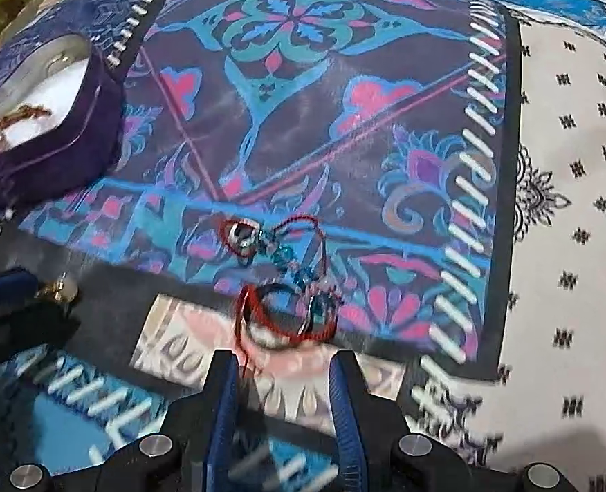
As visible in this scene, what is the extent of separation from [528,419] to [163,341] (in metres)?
0.113

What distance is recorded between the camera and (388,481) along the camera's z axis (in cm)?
7.1

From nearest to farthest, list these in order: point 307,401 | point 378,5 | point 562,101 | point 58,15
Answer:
point 307,401 < point 562,101 < point 378,5 < point 58,15

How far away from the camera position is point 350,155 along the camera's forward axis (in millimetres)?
160

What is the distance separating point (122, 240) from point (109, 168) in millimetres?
41

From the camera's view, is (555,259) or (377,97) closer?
(555,259)

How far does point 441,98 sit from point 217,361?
0.129m

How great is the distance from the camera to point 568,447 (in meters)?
0.082

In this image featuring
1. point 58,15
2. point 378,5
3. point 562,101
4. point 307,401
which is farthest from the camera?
point 58,15

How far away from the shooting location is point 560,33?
0.523 feet

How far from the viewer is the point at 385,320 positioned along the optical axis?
5.06 inches

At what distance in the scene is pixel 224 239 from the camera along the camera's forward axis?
15.2 centimetres

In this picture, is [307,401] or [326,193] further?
[326,193]

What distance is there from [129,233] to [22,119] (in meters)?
0.092

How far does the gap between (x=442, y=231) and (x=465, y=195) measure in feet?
0.057

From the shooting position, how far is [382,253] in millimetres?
143

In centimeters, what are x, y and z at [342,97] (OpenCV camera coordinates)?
(1.6, -6.0, 16.5)

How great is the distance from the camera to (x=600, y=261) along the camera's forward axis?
0.387 ft

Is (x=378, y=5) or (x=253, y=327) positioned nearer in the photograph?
(x=253, y=327)

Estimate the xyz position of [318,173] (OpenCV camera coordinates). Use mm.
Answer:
(6, -28, 160)

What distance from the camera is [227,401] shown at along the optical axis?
0.093 meters

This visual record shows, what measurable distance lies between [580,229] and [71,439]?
0.186m

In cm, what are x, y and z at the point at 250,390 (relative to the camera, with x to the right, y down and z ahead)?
(-1.5, 4.2, 11.9)
